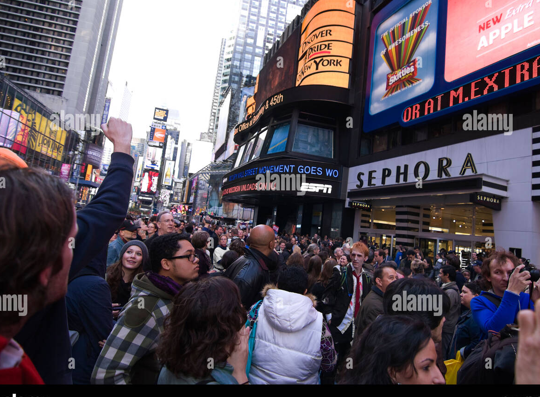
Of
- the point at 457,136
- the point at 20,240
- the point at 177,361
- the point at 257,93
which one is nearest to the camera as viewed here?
the point at 20,240

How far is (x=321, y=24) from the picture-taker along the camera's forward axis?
82.7 ft

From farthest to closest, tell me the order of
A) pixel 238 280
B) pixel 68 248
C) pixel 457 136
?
pixel 457 136, pixel 238 280, pixel 68 248

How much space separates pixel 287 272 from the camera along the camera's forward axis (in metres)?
3.11

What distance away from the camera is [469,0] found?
601 inches

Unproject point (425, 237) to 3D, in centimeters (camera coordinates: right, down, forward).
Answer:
(950, 238, 1855)

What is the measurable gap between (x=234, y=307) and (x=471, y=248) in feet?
58.3

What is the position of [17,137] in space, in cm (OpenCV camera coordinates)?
(-4043, -970, 5153)

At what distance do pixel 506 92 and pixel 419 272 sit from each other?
1012 centimetres

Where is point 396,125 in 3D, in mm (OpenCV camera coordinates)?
(8284, -4778, 20118)

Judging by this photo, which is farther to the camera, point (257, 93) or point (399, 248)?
point (257, 93)

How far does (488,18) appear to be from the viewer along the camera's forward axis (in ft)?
46.8

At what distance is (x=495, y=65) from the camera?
13.6m

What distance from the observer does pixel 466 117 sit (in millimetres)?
15114

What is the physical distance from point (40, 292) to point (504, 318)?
3.24 m

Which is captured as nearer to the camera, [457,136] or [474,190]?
[474,190]

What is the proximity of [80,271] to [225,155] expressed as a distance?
254ft

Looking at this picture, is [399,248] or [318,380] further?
[399,248]

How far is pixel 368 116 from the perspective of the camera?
2229 cm

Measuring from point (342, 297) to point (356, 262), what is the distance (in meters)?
0.88

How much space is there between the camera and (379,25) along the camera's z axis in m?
22.3

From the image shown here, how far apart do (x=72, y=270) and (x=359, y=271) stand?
193 inches

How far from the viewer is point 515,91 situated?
503 inches
